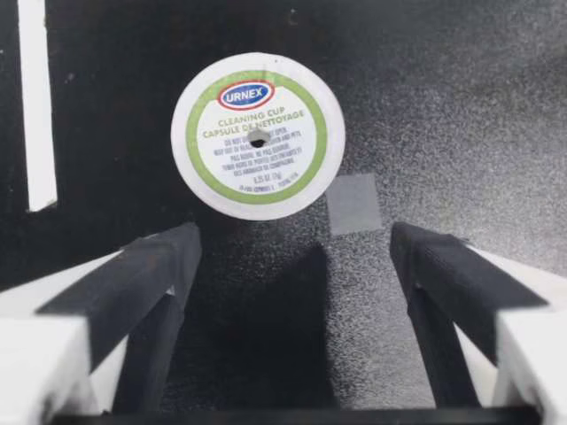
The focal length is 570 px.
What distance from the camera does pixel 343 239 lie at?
194 millimetres

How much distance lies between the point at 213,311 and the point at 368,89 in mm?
94

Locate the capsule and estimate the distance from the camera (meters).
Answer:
[259, 132], 0.153 meters

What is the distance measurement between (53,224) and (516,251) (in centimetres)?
15.8

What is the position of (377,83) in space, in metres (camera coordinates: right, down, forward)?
(0.027, -0.045, 0.202)

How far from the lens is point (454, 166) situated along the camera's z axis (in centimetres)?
20.1

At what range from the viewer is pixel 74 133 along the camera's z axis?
0.190 m

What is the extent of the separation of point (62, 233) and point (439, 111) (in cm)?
13.7

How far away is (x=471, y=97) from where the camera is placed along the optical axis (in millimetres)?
205

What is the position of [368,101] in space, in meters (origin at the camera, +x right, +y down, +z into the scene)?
(0.024, -0.039, 0.201)

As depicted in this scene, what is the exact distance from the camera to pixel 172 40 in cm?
19.8

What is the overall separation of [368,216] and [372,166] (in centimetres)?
1.8

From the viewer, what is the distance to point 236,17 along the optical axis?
201 mm

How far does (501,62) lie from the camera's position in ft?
0.681

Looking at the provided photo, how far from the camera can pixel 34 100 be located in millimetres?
191
